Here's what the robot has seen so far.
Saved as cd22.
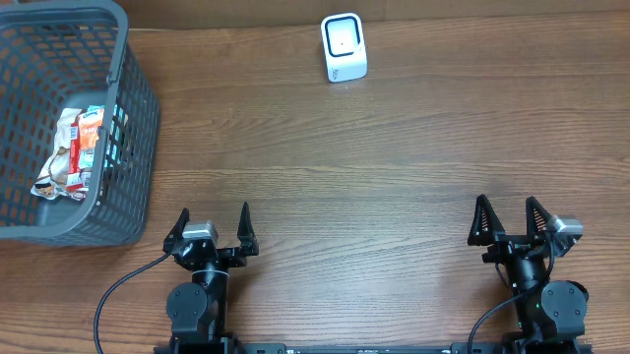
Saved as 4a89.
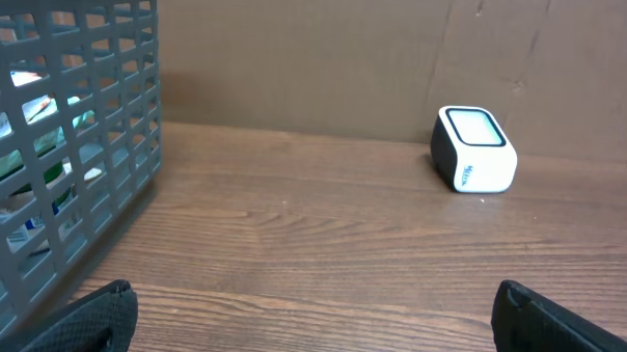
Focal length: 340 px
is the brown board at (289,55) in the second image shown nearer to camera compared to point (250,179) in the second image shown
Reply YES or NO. NO
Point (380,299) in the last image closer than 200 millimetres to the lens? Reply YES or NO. NO
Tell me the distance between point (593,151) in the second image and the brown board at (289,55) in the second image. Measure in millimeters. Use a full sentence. Point (593,151) in the second image and the brown board at (289,55) in the second image are 572 millimetres apart.
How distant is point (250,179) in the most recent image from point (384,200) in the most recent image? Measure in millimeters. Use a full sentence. distance from point (384,200) in the most recent image to point (250,179) in the most recent image is roughly 186 millimetres
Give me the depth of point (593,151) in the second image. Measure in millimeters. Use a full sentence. The estimated depth of point (593,151) in the second image from the camera is 611 millimetres.
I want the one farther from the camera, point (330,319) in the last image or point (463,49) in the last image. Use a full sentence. Out of point (330,319) in the last image and point (463,49) in the last image, the one further from the camera is point (463,49) in the last image.
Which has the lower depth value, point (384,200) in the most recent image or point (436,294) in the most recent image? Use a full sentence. Of point (384,200) in the most recent image and point (436,294) in the most recent image, nearest the camera position is point (436,294) in the most recent image.
